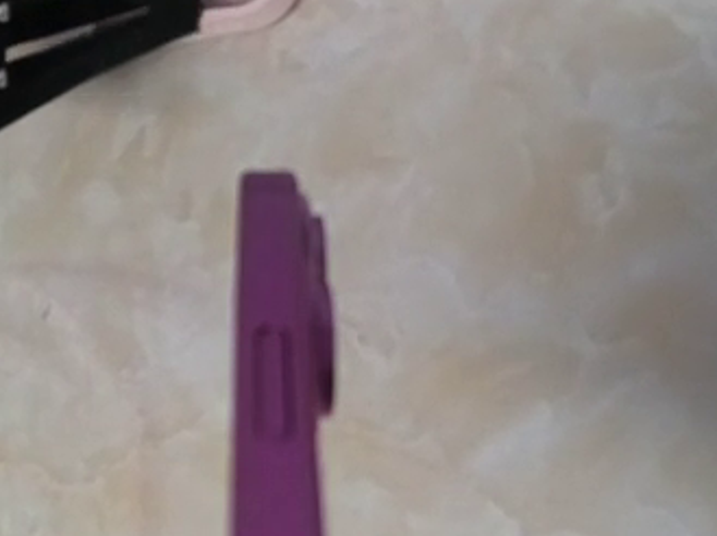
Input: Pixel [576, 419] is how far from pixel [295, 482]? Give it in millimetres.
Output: Roughly 169 millimetres
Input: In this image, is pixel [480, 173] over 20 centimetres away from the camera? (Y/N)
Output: Y
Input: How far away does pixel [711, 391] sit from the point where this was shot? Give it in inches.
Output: Roughly 9.5 inches
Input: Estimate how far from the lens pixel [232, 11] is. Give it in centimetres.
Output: Roughly 32.9 centimetres
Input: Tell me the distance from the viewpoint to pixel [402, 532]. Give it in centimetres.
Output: Roughly 26.0 centimetres
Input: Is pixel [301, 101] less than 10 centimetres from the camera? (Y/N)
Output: N
